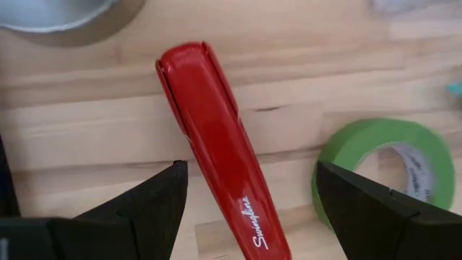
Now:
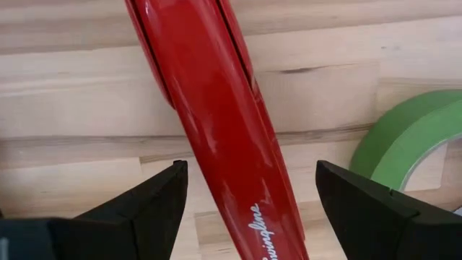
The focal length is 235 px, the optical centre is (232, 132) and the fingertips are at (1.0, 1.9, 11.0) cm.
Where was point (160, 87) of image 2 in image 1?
[178, 122]
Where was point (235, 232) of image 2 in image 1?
[233, 219]
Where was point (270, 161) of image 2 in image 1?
[253, 169]
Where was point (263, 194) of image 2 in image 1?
[251, 189]
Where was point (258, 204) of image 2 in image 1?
[247, 196]
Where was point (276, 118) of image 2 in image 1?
[254, 143]
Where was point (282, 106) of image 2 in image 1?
[259, 134]
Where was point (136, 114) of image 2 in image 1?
[146, 145]
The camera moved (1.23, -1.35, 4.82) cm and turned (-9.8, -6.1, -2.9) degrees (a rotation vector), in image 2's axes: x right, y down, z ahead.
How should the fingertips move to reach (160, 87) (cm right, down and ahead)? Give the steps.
In image 1: (178, 122)
Lens distortion: small
Without the rotation = (178, 122) rotated by (9.8, 6.1, 2.9) degrees = (205, 79)
Shift in x = 205 − 160 = 45 px
Pixels from centre = 205 − 232 = -27 px
Depth = (focal length × move right − pixels from centre × move ahead) ÷ shift = (235 × 1.23 − (-27) × 4.82) ÷ 45 = (289.05 − (-130.14)) ÷ 45 = 419.19 ÷ 45 = 9.3 cm
Right of the camera = (x − centre x) × depth ÷ focal length = (160 − 232) × 9.3 ÷ 235 = -2.8 cm
Down from the camera = (y − centre y) × depth ÷ focal length = (87 − 132) × 9.3 ÷ 235 = -1.8 cm
From the fingertips = (right, down, depth) − fingertips = (-2.8, -1.8, 9.3) − (1.0, 1.9, 11.0) = (-3.8, -3.7, -1.7) cm
Is that point where the fingertips would close? no
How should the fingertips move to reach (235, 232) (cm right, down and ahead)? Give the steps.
In image 1: (233, 219)
Lens distortion: small
Without the rotation = (233, 219) rotated by (9.8, 6.1, 2.9) degrees = (254, 176)
Shift in y = 176 − 232 = -56 px
Pixels from centre = 176 − 132 = 44 px
Depth = (focal length × move down − pixels from centre × move ahead) ÷ shift = (235 × (-1.35) − 44 × 4.82) ÷ (-56) = (-317.25 − 212.08) ÷ (-56) = -529.33 ÷ (-56) = 9.5 cm
Right of the camera = (x − centre x) × depth ÷ focal length = (235 − 232) × 9.5 ÷ 235 = 0.1 cm
Down from the camera = (y − centre y) × depth ÷ focal length = (232 − 132) × 9.5 ÷ 235 = 4.0 cm
From the fingertips = (right, down, depth) − fingertips = (0.1, 4.0, 9.5) − (1.0, 1.9, 11.0) = (-0.9, 2.1, -1.5) cm
Is that point where the fingertips would close? maybe
